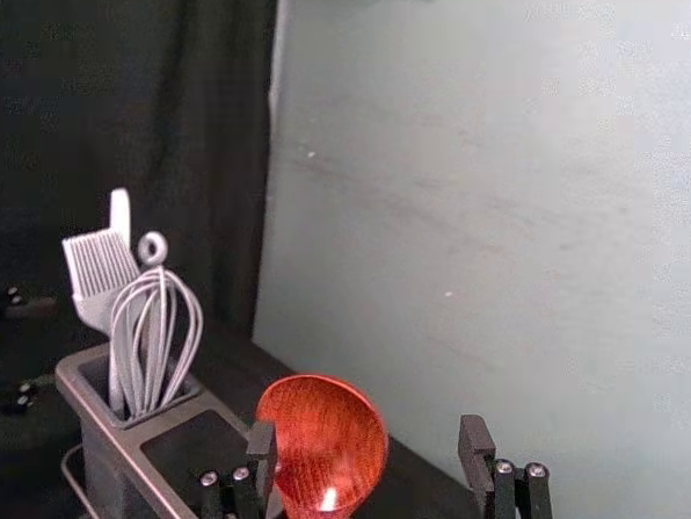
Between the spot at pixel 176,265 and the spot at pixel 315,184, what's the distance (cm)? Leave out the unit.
33.1

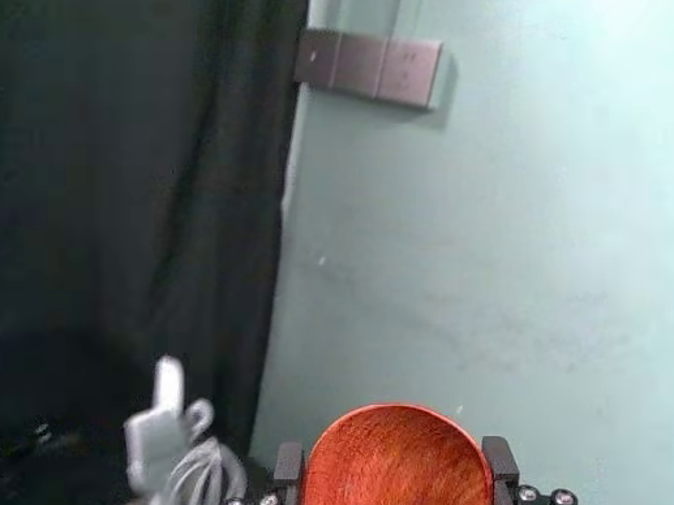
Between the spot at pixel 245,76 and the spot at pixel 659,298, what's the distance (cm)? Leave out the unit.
69.2

